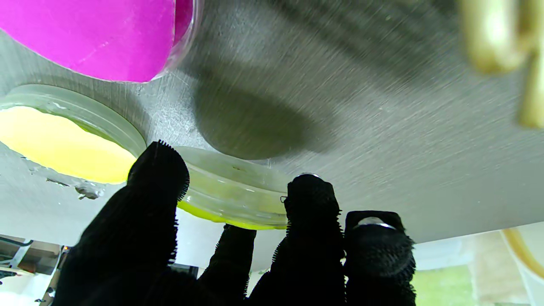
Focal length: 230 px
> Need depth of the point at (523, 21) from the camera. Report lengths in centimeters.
8.6 cm
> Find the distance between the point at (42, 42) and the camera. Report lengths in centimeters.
8.9 cm
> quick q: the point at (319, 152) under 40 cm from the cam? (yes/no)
Yes
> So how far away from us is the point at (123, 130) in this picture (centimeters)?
15.4 cm
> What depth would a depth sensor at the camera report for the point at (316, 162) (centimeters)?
18.8 cm
